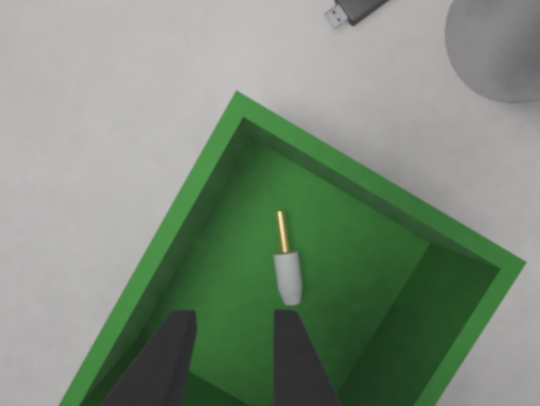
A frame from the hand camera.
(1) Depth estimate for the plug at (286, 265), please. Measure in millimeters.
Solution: 182 millimetres.
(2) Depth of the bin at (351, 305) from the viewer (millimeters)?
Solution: 193 millimetres.
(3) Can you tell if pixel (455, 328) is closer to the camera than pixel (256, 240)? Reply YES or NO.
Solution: YES.
